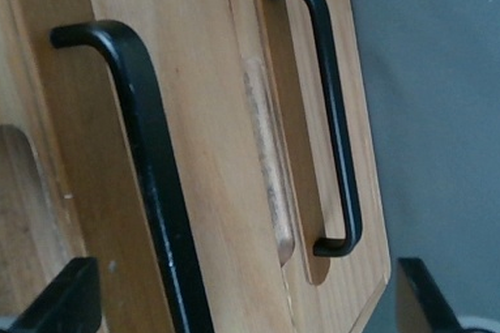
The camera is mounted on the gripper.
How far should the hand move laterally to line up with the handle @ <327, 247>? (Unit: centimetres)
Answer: right: 4.2 centimetres
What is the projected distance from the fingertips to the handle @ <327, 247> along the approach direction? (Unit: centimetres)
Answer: 15.1 centimetres
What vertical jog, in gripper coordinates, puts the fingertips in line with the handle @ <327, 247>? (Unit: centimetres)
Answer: down: 6.2 centimetres
